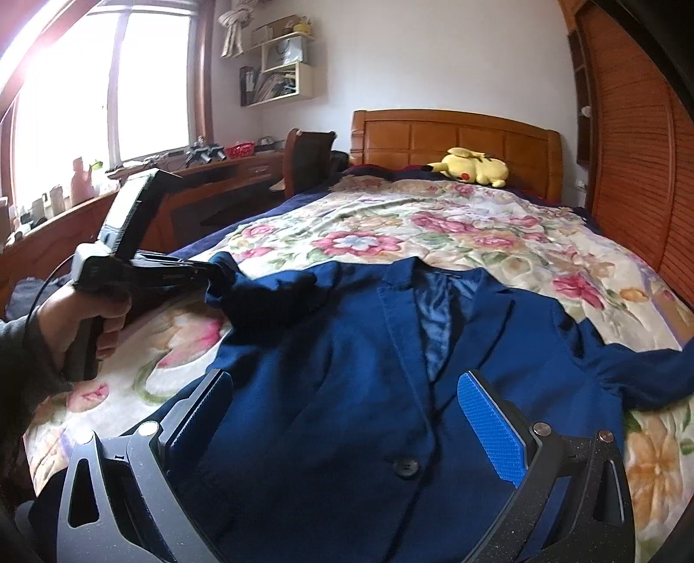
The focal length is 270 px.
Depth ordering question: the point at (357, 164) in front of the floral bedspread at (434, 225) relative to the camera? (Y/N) N.
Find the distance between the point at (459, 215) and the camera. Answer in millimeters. I'd estimate 907 mm.
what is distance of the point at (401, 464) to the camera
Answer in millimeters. Looks like 177 mm.
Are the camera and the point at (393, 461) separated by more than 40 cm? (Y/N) N.
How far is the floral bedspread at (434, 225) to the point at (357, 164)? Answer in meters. Roughly 1.150 m.
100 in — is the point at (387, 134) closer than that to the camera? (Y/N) Y.
